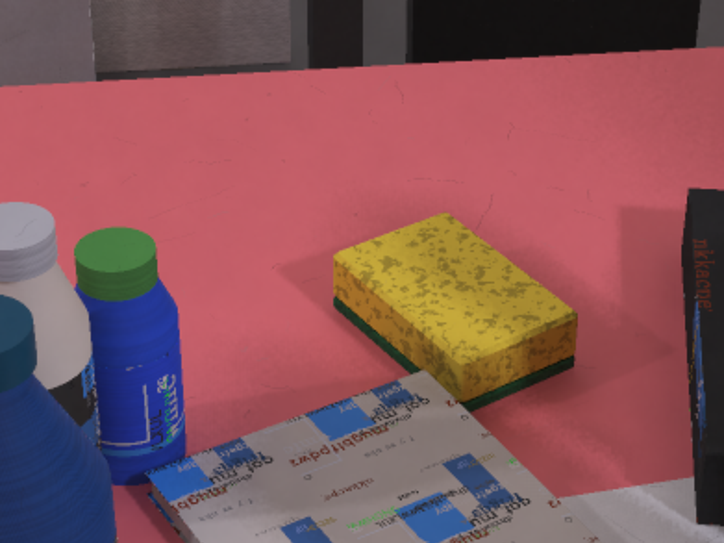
Seen from the camera, of the spot at (708, 277) and the spot at (262, 182) the further one is the spot at (262, 182).
The 3D distance between the spot at (493, 256) and the spot at (663, 158) comes to one hundred sixty-three millimetres.
The distance between the camera and the spot at (480, 358) comes out to eight hundred twenty-one millimetres.
The range from the camera to the spot at (169, 441) is seven hundred ninety-six millimetres.
The image puts the spot at (493, 256) at a depth of eight hundred seventy-eight millimetres.
In the real scene, the spot at (169, 441) and the spot at (262, 182) are separated by two hundred seventeen millimetres, point to point.
